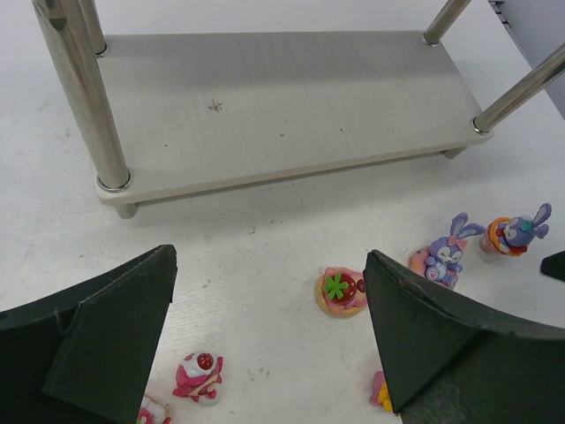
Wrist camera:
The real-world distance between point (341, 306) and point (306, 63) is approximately 29.5 centimeters.
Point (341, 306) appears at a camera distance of 35.5 centimeters.
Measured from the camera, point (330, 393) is 34.9 centimeters away.
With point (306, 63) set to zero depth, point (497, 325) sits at -36.3 centimeters.
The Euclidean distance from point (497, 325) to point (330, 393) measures 32.0 centimeters.
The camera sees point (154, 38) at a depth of 38.9 centimeters.
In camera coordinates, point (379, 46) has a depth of 48.2 centimeters.
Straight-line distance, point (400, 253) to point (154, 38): 38.5 centimeters.
